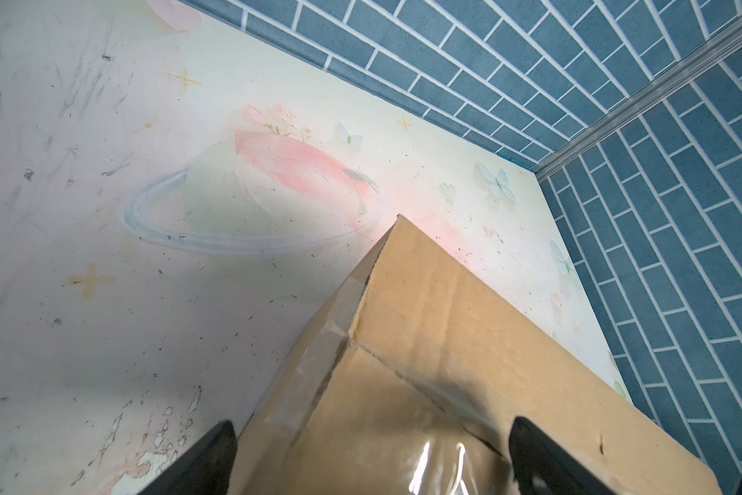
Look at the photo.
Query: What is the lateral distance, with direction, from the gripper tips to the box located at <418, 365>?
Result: About 2.0 cm to the right, I think.
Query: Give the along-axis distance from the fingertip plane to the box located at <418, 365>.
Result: About 2.0 cm, forward only.
